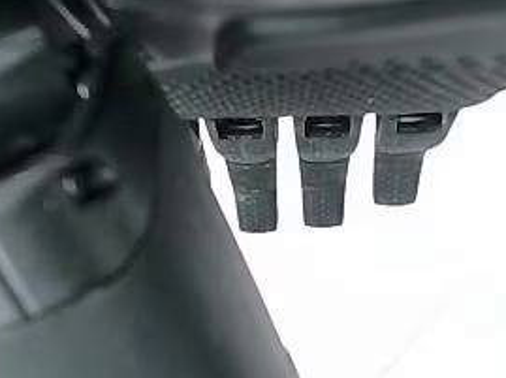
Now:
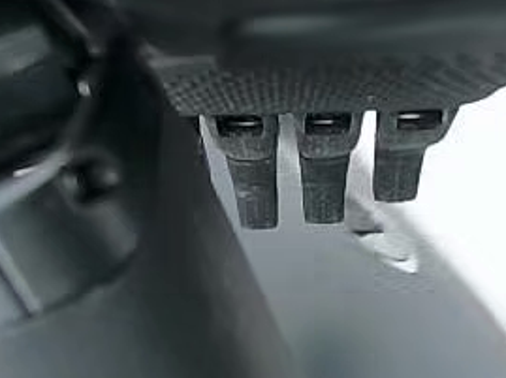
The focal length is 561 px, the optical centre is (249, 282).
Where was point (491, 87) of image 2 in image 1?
on the gripper
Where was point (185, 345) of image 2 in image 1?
on the gripper
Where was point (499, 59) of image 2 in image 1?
on the gripper
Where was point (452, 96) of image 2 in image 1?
on the gripper
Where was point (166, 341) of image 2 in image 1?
on the gripper
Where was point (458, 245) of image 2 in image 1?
out of view
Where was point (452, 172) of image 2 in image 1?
out of view
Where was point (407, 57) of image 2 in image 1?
on the gripper
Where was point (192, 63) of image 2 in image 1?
on the gripper
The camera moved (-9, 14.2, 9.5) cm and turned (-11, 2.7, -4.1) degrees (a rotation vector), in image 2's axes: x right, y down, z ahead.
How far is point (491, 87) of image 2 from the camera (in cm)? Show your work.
Match in image 1: it moves with the camera, so can't triangulate
Estimated depth ≈ 7.8 cm
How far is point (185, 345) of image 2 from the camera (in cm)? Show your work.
Match in image 1: it moves with the camera, so can't triangulate
Estimated depth ≈ 6.8 cm
